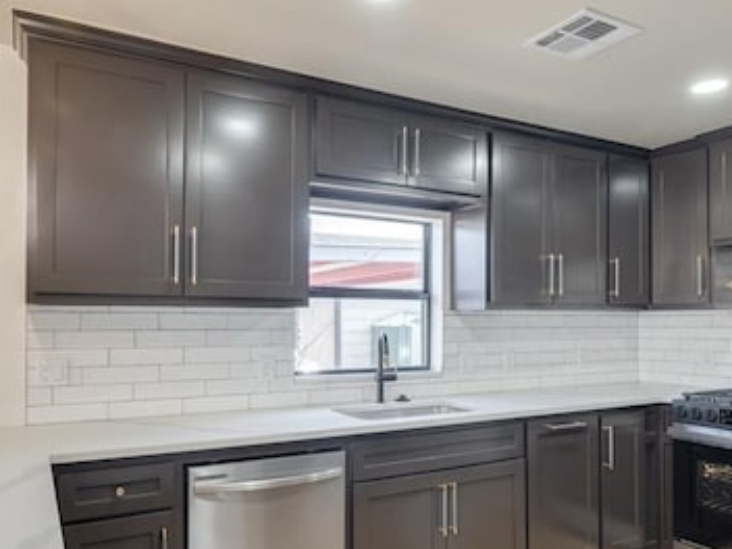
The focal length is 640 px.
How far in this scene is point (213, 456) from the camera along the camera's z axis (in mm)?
2378

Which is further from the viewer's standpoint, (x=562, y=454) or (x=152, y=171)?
(x=562, y=454)

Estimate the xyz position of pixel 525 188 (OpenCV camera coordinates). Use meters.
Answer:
(0.92, -0.49, 3.71)

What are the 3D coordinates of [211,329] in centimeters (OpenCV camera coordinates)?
(-73, 26, 299)

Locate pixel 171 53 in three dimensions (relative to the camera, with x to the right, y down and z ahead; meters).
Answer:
(-0.80, -0.90, 2.64)

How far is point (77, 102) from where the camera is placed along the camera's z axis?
8.16 ft

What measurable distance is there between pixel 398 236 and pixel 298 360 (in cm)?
97

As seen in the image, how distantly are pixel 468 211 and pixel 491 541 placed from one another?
5.82 ft

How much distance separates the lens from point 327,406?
3.24 m

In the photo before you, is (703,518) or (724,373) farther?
(724,373)

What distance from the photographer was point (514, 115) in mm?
3560

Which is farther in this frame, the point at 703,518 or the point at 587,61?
the point at 703,518

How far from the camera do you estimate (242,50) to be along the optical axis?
2.69 meters

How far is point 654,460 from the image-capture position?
3628mm

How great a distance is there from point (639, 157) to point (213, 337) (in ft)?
9.82

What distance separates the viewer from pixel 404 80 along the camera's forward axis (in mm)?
3013

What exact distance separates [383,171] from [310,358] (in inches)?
41.0

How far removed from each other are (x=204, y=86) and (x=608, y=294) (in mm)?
2703

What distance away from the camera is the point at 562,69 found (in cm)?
289

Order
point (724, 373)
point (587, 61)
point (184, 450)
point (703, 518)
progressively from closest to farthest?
point (184, 450) → point (587, 61) → point (703, 518) → point (724, 373)

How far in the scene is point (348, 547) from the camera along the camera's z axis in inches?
104

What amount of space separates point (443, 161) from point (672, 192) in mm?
1695

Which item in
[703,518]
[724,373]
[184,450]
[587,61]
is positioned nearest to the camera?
[184,450]
